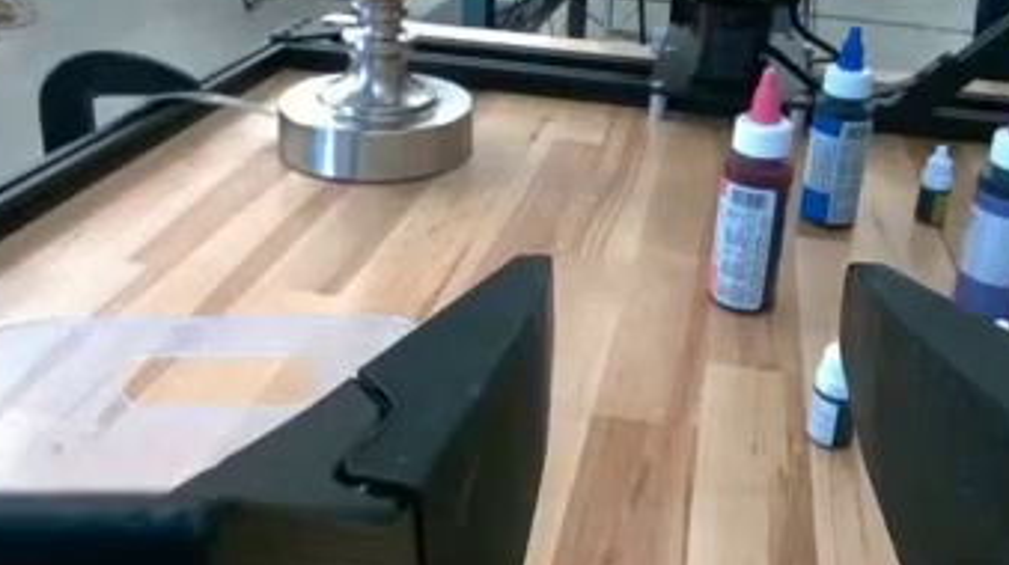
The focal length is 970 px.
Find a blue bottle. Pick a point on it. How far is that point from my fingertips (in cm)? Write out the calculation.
Where the fingertips would meet: pixel (717, 313), depth ≈ 11.0 cm
Blue bottle: pixel (843, 108), depth ≈ 55.8 cm
Ahead = object depth − fingertip depth = 55.8 − 11.0 = 44.8 cm
Right of the fingertips ≈ 11.4 cm
Down from the fingertips ≈ -4.0 cm
Straight-line distance = √(ahead² + right² + down²) = √(44.8² + 11.4² + (-4.0)²) = 46.4 cm
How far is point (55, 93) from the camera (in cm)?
64.4
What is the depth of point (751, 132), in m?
0.460
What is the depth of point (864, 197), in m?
0.645
